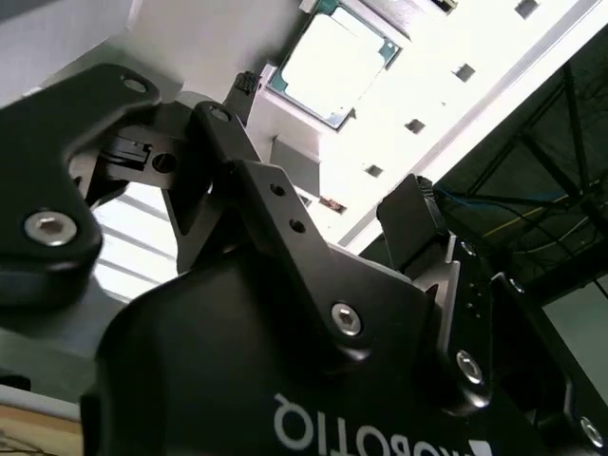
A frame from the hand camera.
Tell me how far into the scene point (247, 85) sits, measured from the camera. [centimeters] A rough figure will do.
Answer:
15 centimeters.
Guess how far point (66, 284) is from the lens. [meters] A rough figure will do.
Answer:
0.06 meters.
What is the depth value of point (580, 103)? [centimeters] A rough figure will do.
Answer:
106 centimeters.
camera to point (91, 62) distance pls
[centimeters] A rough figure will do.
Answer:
21 centimeters.
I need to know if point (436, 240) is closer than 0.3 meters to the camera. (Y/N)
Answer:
Y.
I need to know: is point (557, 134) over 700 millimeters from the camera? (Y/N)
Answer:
Y.
